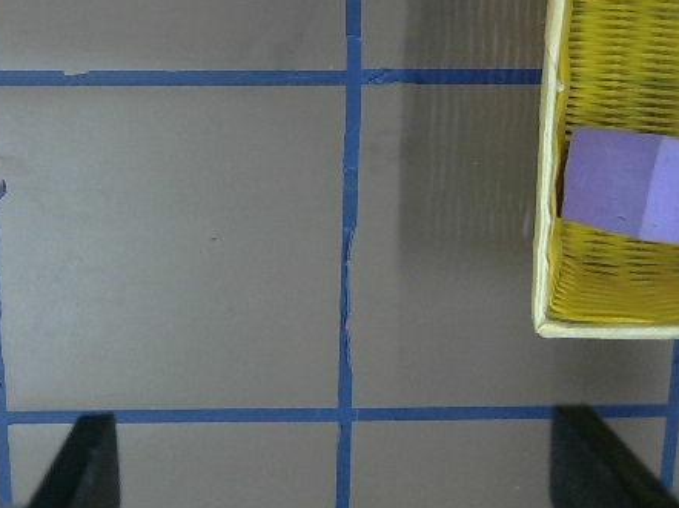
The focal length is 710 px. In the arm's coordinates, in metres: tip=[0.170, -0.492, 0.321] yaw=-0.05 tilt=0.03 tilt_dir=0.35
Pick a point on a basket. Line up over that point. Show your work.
Basket: at (658, 9)
Going straight down, the gripper lands at: (286, 211)
Gap right in the picture ≈ 0.240 m
Gap up in the picture ≈ 0.127 m
Picture right, in the arm's axes = (cos(yaw), sin(yaw)) = (cos(-0.05), sin(-0.05)) = (0.999, -0.050)
Picture up, in the arm's axes = (-sin(yaw), cos(yaw)) = (0.050, 0.999)
Move = gap right * picture right + gap up * picture up = 0.240 * (0.999, -0.050) + 0.127 * (0.050, 0.999) = (0.246, 0.115) m
Target = tip + move = (0.170, -0.492) + (0.246, 0.115) = (0.416, -0.377) m
Length of the move = sqrt(0.246^2 + 0.115^2) = 0.272 m
Lined up before the move (within 0.02 m)? 0.272 >= 0.02, so no
